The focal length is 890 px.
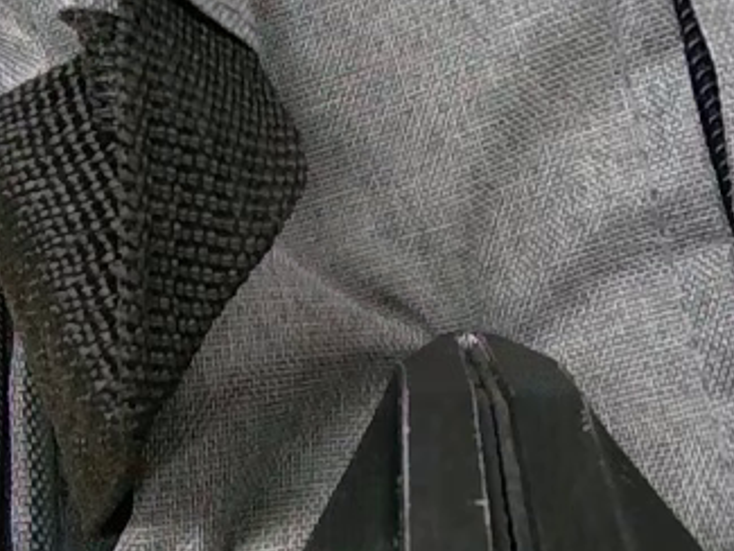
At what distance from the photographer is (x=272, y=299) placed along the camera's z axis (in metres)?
0.10

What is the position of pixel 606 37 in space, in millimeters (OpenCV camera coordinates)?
(25, -25, 91)

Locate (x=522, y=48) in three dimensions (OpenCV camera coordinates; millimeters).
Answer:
(16, -24, 92)

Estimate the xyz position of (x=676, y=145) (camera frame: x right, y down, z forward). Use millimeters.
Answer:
(31, -13, 89)

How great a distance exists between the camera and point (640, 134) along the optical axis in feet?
0.29

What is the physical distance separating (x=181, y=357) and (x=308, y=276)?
0.03m

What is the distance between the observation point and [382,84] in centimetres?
9.3

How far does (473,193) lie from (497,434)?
0.03 m

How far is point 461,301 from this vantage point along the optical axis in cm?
10.2

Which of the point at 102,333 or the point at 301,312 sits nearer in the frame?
the point at 102,333

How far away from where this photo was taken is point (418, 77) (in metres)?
0.09

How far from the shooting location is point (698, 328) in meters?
0.09

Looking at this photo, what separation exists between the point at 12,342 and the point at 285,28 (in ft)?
0.15

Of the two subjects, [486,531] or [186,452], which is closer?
[486,531]

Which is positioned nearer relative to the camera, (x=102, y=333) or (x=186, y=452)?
(x=102, y=333)

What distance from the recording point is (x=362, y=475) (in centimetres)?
7.0

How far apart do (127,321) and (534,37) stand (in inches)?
2.04

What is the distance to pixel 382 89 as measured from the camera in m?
0.09

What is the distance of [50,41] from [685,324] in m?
0.07

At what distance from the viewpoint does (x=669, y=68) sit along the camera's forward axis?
90mm
